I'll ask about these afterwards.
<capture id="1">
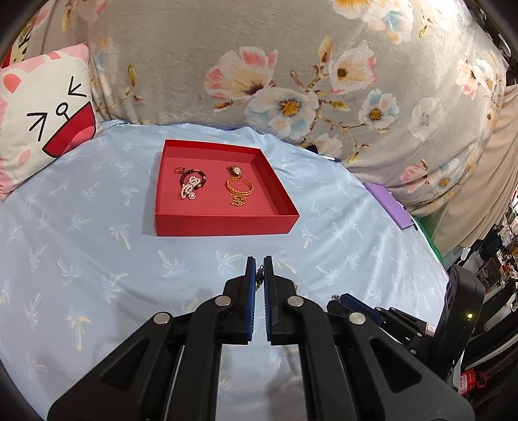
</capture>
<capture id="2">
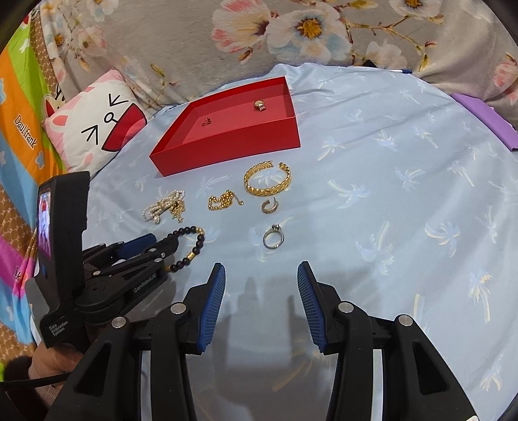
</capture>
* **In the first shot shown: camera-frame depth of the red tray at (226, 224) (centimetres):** 30.4
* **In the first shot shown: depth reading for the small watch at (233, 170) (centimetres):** 44.8
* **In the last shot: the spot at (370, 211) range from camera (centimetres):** 18.5
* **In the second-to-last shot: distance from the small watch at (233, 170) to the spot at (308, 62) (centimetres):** 36.3
